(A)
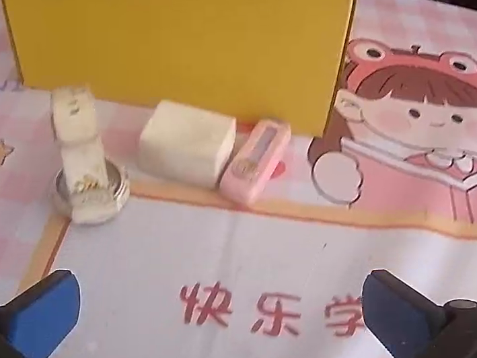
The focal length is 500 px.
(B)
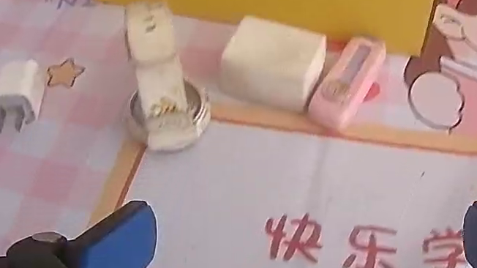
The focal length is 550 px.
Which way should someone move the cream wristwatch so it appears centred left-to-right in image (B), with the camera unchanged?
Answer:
right
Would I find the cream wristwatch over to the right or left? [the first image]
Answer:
left
